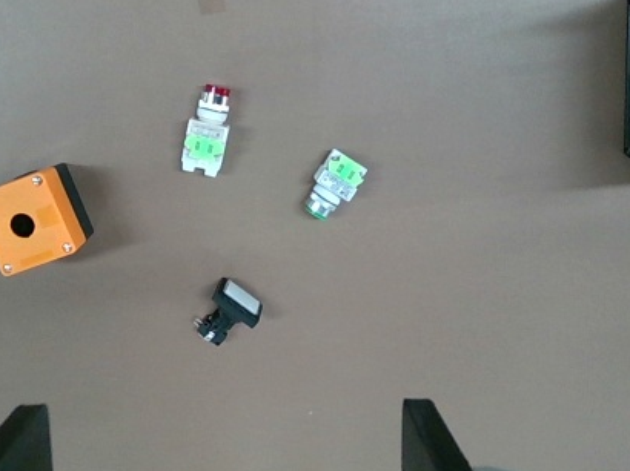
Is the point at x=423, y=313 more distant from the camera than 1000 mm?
nope
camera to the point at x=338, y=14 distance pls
53.9 cm.
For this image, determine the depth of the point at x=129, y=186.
That's 56.3 cm.
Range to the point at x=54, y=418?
It's roughly 62.1 cm from the lens.
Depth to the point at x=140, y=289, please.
Close to 59.2 cm.
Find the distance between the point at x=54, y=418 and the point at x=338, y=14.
Straight line: 50.3 cm.
